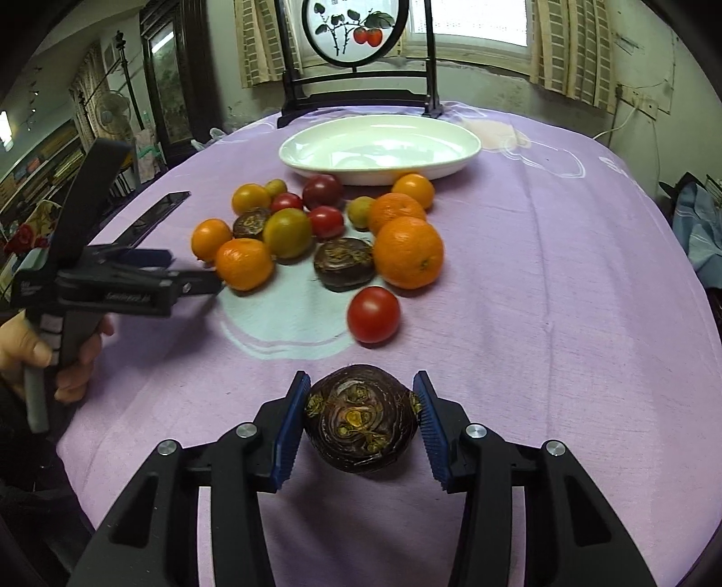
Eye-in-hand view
how far away is pixel 155,252 from the camera in this shot
(in centimetres) A rough figure will do. Format: JSON

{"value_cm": 22}

What depth would a depth sensor at the camera report for pixel 247,399 (centimetres)? A rough figure will do. Format: JSON

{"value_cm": 14}

In this photo, does the red tomato at 372,315 lie less than 28 centimeters from the point the shot was taken from? Format: JSON

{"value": true}

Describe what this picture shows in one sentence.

A gripper holds a round, dark brown item over a table with a light purple cloth, where oranges, tomatoes and other small produce sit near a white dish while a hand holds another gripper-like tool at the left.

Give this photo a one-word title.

Produce

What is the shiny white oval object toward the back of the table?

It is a shallow dish or plate.

Based on this photo, what's the distance between pixel 236,398 and the red tomato at 372,315 (centimetres)? A rough figure will do. Format: JSON

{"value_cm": 9}

